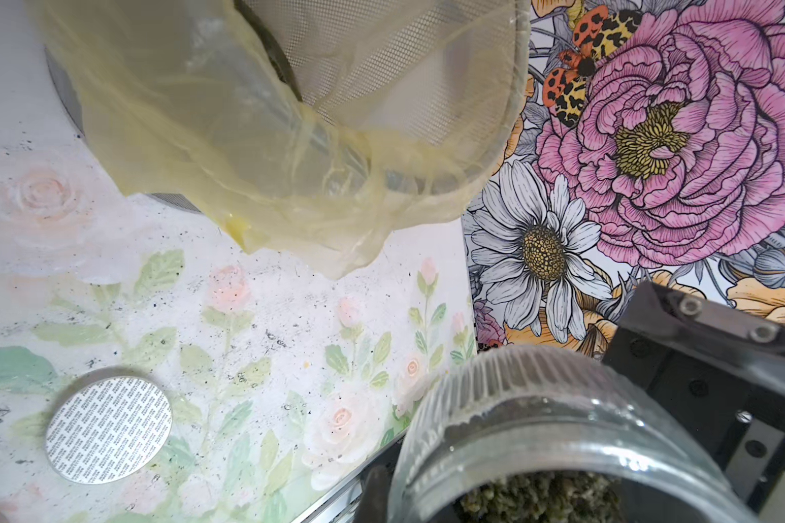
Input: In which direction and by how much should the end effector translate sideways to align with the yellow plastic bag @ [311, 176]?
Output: The horizontal offset in the image from the tool tip to the yellow plastic bag @ [311, 176] is 33 millimeters to the left.
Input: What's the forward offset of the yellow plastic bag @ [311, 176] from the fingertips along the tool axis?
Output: The fingertips would come level with the yellow plastic bag @ [311, 176] after a forward move of 60 millimeters.
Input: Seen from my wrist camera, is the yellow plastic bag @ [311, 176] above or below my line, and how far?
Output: The vertical component of the yellow plastic bag @ [311, 176]'s offset from the gripper axis, in the wrist image, is 69 millimeters up.
